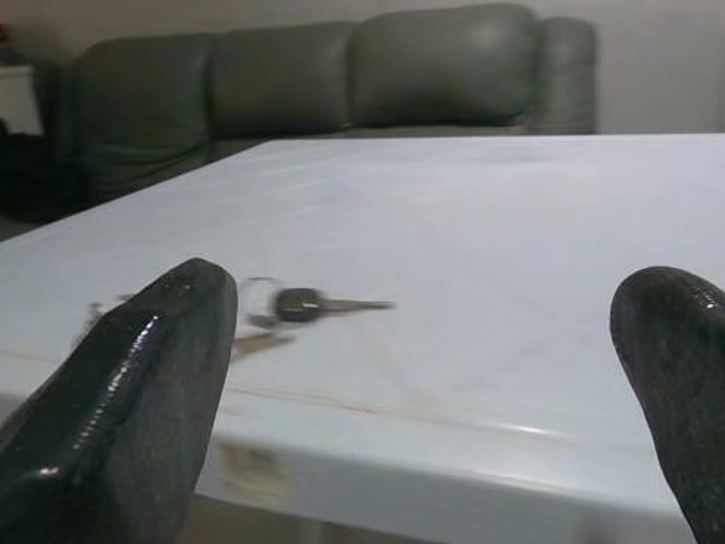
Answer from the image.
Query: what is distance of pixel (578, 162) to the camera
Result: About 73.7 cm.
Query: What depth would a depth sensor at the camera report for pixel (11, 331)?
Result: About 38.3 cm.
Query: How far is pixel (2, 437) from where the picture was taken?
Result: About 5.9 cm.
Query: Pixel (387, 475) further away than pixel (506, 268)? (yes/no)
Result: No.
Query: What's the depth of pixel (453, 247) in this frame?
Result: About 46.8 cm.
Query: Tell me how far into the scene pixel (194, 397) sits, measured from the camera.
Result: About 8.2 cm.
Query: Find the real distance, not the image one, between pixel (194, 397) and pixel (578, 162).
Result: About 73.3 cm.
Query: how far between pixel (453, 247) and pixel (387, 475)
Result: About 25.8 cm.
